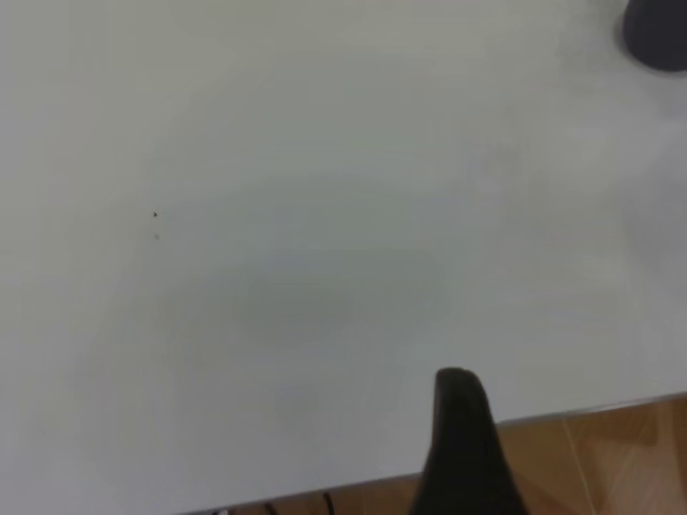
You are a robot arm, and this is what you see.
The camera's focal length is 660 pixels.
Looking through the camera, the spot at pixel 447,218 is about 543 mm away.
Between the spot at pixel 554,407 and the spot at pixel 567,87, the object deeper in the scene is the spot at pixel 567,87.
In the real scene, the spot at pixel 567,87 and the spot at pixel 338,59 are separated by 210 mm, point to point.
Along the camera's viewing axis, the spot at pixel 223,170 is 562 mm out.
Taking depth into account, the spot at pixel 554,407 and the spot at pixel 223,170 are 326 mm apart.
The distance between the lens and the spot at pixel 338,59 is 615 mm.
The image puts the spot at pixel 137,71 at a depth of 607 mm.
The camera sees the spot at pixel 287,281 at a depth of 517 mm.
